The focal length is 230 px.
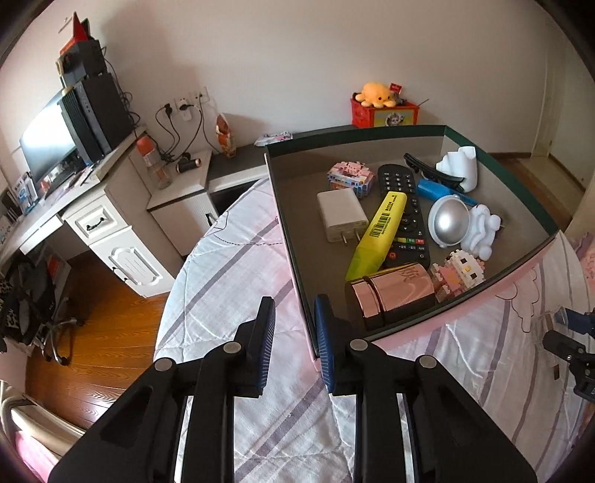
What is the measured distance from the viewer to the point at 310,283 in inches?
7.19

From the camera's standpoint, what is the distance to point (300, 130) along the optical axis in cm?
113.4

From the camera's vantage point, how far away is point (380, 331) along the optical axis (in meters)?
0.10

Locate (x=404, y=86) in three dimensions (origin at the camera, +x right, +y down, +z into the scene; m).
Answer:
(0.672, -0.942, 0.997)

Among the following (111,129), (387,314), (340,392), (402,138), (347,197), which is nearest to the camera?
(340,392)

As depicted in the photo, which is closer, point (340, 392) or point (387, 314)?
point (340, 392)

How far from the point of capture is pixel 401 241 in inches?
7.24

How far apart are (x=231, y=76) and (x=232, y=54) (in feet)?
0.39

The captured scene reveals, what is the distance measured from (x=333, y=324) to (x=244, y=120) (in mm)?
1178

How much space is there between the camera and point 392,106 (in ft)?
2.92

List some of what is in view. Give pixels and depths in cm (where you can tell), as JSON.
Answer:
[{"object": "monitor", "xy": [48, 145]}, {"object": "yellow plush", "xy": [375, 94], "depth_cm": 86.7}, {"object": "black remote", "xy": [404, 208], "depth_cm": 19.5}, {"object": "copper tin", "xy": [391, 297], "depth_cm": 12.2}, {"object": "yellow highlighter", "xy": [379, 230], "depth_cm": 18.0}, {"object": "white charger", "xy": [340, 214], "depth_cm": 20.2}]

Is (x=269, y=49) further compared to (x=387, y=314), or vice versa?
(x=269, y=49)

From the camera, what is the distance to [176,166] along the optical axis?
3.108 ft

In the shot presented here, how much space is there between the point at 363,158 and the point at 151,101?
1121 millimetres

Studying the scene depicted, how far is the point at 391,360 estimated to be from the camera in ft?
0.23

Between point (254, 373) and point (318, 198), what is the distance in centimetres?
18.4

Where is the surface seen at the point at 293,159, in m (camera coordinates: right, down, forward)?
(0.003, -0.103, 0.266)

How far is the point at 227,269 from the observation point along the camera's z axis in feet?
0.69
